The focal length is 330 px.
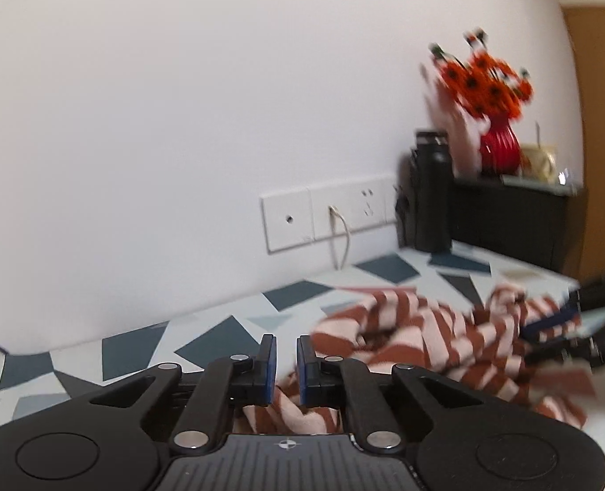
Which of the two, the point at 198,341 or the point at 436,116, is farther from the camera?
the point at 436,116

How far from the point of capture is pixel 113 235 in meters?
0.401

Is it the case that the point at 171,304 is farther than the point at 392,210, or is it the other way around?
the point at 392,210

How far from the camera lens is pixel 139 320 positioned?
43.9 cm

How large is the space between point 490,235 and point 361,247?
27.4cm

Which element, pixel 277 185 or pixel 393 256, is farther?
pixel 393 256

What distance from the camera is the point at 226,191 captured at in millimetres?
469

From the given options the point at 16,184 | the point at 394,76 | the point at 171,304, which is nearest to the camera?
the point at 16,184

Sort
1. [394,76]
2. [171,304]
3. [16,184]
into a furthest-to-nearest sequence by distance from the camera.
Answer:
[394,76] > [171,304] > [16,184]

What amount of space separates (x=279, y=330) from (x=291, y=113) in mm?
328

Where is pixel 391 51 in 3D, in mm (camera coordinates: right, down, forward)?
(181, -390, 556)

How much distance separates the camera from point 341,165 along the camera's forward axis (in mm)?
553

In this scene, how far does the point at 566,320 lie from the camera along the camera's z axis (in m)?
0.228

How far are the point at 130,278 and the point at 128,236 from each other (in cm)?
6.1

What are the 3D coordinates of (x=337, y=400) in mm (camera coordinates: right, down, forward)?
(11, 46, 90)

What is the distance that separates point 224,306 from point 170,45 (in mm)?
400

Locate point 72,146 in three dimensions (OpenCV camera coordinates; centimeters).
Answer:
(-30.6, -13.9, 34.8)

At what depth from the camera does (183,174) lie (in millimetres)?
433

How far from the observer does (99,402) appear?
0.207ft

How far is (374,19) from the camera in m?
0.523

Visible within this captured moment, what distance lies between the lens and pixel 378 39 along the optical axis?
538 mm

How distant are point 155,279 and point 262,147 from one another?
25.1 centimetres

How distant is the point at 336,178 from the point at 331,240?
0.353 feet
